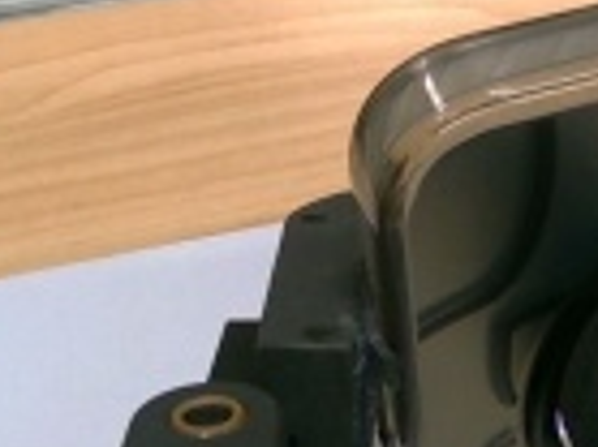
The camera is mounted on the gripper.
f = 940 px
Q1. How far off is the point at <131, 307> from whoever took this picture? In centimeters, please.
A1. 24.1

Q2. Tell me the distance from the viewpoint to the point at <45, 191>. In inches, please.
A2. 11.1

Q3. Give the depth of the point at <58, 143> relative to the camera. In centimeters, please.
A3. 28.9

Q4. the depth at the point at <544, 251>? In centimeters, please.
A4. 8.6

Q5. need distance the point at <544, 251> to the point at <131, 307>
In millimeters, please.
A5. 169

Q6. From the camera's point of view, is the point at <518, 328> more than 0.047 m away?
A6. Yes

